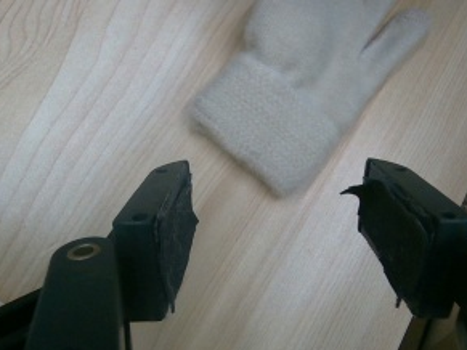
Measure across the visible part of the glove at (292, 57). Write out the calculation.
Real size ≈ 8.2 cm
Opposite edges: (249, 24), (360, 111)
Size in the image = √((360 - 249)² + (111 - 24)²) = 141 px
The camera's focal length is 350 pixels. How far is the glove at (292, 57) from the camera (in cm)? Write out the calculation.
Depth = focal length × real size / size in the image = 350 × 8.2 / 141 = 20.4 cm
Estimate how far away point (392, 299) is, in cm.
20.1
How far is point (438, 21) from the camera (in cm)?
24.7
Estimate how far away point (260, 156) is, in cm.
18.7
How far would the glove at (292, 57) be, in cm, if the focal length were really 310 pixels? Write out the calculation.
Depth = focal length × real size / size in the image = 310 × 8.2 / 141 = 18.0 cm
